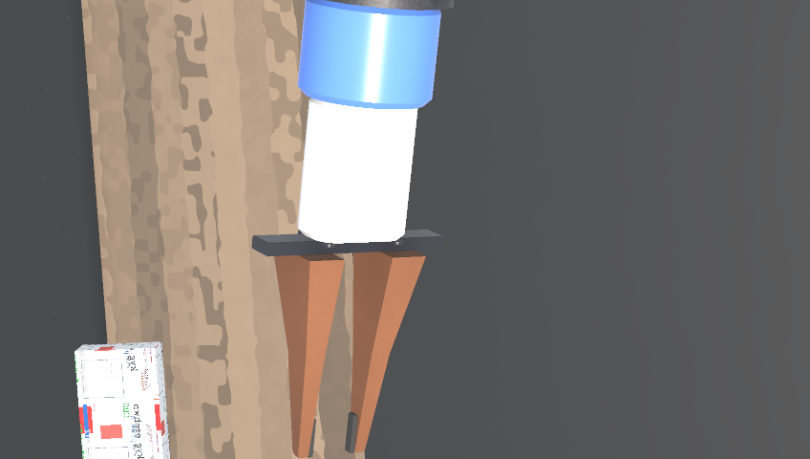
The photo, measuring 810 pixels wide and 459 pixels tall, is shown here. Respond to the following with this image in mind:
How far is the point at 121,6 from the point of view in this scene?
4.341 meters

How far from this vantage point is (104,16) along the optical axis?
4.376 metres

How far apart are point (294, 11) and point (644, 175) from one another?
10.299 ft

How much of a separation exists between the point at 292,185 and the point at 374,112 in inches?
128.01

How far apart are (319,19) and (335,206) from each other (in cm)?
7.8

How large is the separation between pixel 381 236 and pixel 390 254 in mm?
12

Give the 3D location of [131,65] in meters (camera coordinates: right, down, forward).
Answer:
(-0.566, -0.339, 4.348)

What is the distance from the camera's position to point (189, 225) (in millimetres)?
4310

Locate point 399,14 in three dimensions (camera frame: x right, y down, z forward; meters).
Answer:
(-0.002, -0.087, 0.855)

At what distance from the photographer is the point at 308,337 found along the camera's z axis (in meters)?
0.890

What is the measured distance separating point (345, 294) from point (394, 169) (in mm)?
3194

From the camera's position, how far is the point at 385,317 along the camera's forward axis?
908 millimetres

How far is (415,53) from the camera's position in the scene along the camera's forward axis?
863 millimetres

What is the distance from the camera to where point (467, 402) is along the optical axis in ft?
3.357

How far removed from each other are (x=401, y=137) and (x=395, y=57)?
4.2cm

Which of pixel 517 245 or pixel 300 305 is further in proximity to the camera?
pixel 517 245

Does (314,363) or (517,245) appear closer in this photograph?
(314,363)

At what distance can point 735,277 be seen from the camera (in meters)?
0.941

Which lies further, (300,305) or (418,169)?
(418,169)

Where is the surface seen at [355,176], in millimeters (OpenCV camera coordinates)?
(-21, -22, 879)

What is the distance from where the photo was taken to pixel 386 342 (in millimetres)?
914
